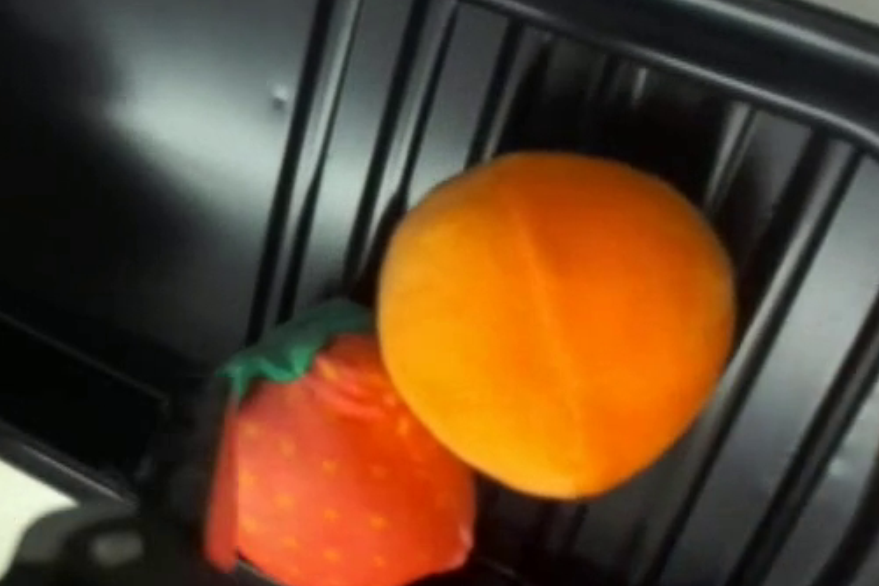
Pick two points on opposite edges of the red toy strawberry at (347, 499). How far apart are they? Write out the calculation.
Real size ≈ 4.9 cm
Endpoints: (250, 351), (403, 584)
Apparent size = √((403 − 250)² + (584 − 351)²) = 279 px
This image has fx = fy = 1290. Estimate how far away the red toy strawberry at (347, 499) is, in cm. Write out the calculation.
Distance from the camera = focal length × real size / apparent size = 1290 × 4.9 / 279 = 22.7 cm
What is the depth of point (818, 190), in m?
0.21
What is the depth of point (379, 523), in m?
0.22
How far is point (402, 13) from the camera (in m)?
0.23
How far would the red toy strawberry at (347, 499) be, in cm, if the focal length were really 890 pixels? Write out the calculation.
Distance from the camera = focal length × real size / apparent size = 890 × 4.9 / 279 = 15.6 cm
